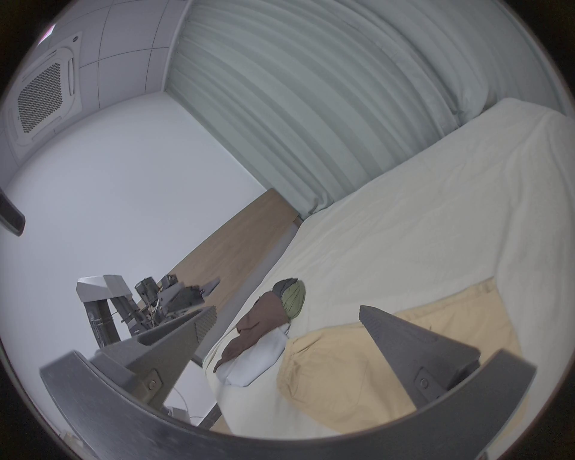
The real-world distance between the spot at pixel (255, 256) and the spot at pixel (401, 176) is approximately 109.4 centimeters.
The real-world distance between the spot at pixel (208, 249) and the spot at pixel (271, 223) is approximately 57.1 centimeters.
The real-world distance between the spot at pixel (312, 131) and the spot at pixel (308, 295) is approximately 107.5 centimeters.
